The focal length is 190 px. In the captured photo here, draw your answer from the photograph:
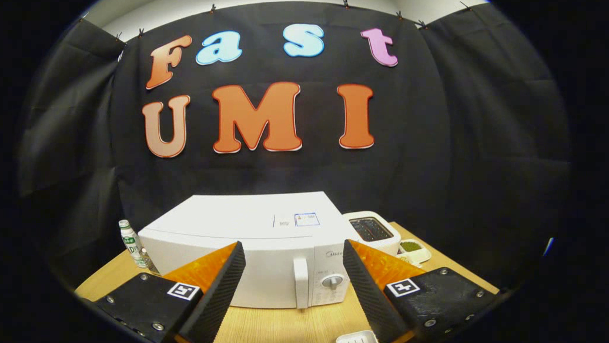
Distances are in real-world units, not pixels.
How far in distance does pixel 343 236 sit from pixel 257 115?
1.910 feet

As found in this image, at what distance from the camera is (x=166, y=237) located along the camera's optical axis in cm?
25.0

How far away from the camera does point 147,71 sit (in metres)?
0.585

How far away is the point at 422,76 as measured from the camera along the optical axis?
2.280 feet

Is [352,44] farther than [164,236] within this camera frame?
Yes

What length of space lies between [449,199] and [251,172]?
97.2 cm

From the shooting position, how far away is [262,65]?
64.0 cm

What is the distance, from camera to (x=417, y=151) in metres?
0.758

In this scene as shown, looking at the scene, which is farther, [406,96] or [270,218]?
[406,96]

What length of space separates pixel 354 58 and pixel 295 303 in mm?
964

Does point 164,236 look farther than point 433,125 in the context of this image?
No

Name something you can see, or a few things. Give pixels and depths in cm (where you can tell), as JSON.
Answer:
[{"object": "white toaster", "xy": [373, 230], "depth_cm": 42.9}, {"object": "round knob", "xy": [332, 281], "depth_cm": 28.9}, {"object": "wooden table", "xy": [285, 327]}, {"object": "vertical door handle", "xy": [300, 282], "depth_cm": 27.4}, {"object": "white microwave", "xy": [262, 245], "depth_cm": 27.1}, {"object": "green-and-white bottle", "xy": [131, 242]}]

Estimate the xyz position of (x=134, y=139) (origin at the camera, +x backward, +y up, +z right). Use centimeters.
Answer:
(-65.3, 17.4, -82.6)

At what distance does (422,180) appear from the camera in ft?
2.548

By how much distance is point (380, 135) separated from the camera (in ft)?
2.436

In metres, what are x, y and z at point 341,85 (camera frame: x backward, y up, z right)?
(-0.686, 0.388, 0.154)

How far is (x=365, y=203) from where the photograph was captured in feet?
2.578

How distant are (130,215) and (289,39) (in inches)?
51.49
